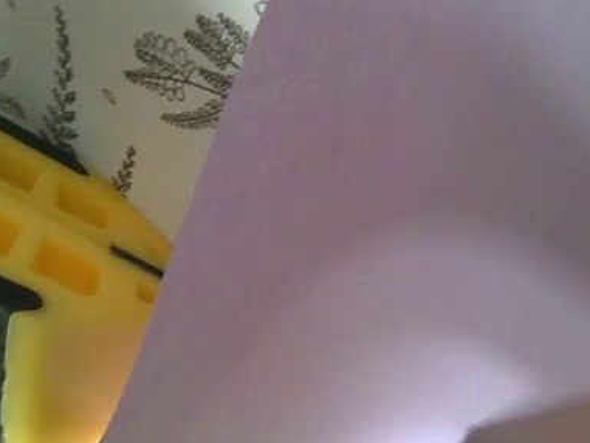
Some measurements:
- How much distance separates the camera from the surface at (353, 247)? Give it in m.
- ~0.089 metres
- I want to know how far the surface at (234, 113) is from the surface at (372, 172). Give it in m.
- ~0.024 metres
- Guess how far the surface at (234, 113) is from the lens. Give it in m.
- ~0.093 metres
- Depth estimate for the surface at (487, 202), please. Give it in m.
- ~0.077 metres
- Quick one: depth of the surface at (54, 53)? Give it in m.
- ~0.115 metres
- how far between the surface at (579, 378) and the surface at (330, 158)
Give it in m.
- ~0.044 metres
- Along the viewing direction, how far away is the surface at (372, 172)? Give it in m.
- ~0.084 metres
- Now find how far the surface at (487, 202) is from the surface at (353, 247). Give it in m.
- ~0.021 metres
